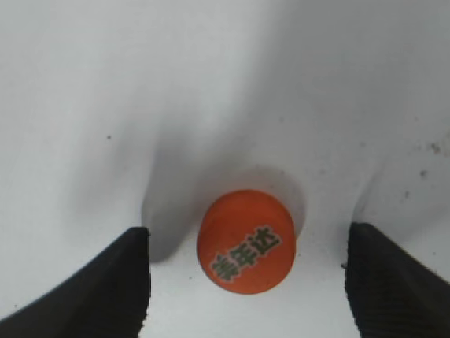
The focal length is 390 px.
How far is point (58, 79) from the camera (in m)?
0.11
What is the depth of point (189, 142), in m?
0.11
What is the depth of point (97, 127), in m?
0.11
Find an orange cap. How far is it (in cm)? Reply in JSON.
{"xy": [247, 234], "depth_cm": 10.4}
